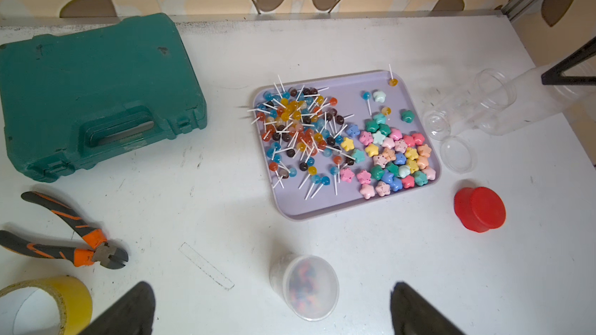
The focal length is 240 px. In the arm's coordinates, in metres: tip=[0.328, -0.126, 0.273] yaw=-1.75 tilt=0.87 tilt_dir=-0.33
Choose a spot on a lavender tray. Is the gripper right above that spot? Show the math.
Lavender tray: pixel (305, 206)
Spot straight below the gripper: (241, 273)
Gap right in the picture ≈ 0.095 m
Gap up in the picture ≈ 0.090 m
Picture right, in the arm's axes = (cos(yaw), sin(yaw)) = (cos(-1.75), sin(-1.75)) = (-0.178, -0.984)
Picture up, in the arm's axes = (-sin(yaw), cos(yaw)) = (0.984, -0.178)
Move = gap right × picture right + gap up × picture up = 0.095 × (-0.178, -0.984) + 0.090 × (0.984, -0.178) = (0.072, -0.109) m
Goal = tip + move = (0.328, -0.126) + (0.072, -0.109) = (0.400, -0.235) m
Length of the move = √(0.072² + (-0.109)²) = 0.131 m
Lined up (within 0.02 m)? 0.131 ≥ 0.02, so no
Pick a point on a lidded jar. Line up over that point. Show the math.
Lidded jar: pixel (305, 287)
Spot straight below the gripper: (241, 273)
Gap right in the picture ≈ 0.056 m
Gap up in the picture ≈ -0.008 m
Picture right, in the arm's axes = (cos(yaw), sin(yaw)) = (cos(-1.75), sin(-1.75)) = (-0.178, -0.984)
Picture up, in the arm's axes = (-sin(yaw), cos(yaw)) = (0.984, -0.178)
Move = gap right × picture right + gap up × picture up = 0.056 × (-0.178, -0.984) + (-0.008) × (0.984, -0.178) = (-0.018, -0.054) m
Goal = tip + move = (0.328, -0.126) + (-0.018, -0.054) = (0.310, -0.180) m
Length of the move = √((-0.018)² + (-0.054)²) = 0.057 m
Lined up already (within 0.02 m)? 0.057 ≥ 0.02, so no
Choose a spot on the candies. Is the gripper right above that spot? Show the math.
Candies: pixel (347, 143)
Spot straight below the gripper: (241, 273)
Gap right in the picture ≈ 0.170 m
Gap up in the picture ≈ 0.190 m
Picture right, in the arm's axes = (cos(yaw), sin(yaw)) = (cos(-1.75), sin(-1.75)) = (-0.178, -0.984)
Picture up, in the arm's axes = (-sin(yaw), cos(yaw)) = (0.984, -0.178)
Move = gap right × picture right + gap up × picture up = 0.170 × (-0.178, -0.984) + 0.190 × (0.984, -0.178) = (0.157, -0.201) m
Goal = tip + move = (0.328, -0.126) + (0.157, -0.201) = (0.485, -0.327) m
Length of the move = √(0.157² + (-0.201)²) = 0.255 m
Lined up (within 0.02 m)? 0.255 ≥ 0.02, so no
